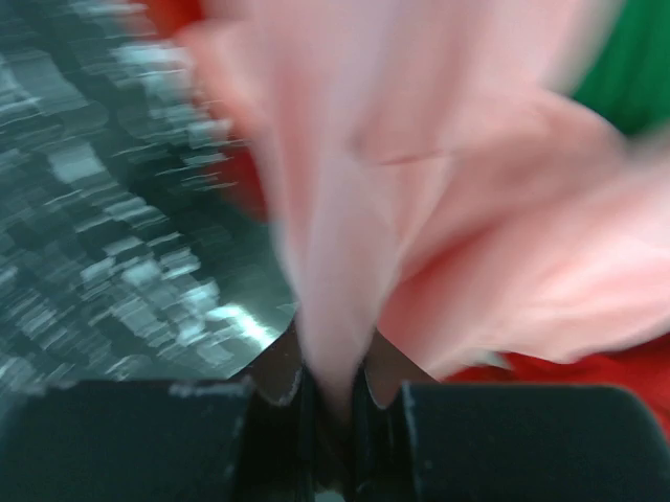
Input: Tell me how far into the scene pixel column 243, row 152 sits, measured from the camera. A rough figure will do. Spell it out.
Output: thirty-three centimetres
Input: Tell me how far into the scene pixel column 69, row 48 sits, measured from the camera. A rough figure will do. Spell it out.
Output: thirty-three centimetres
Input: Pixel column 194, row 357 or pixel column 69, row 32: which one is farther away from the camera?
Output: pixel column 194, row 357
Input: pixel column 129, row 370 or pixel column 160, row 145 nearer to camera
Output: pixel column 160, row 145
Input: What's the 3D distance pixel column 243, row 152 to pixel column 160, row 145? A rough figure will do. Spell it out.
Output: eight centimetres
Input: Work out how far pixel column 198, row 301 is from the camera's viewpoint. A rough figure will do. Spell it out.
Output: forty centimetres
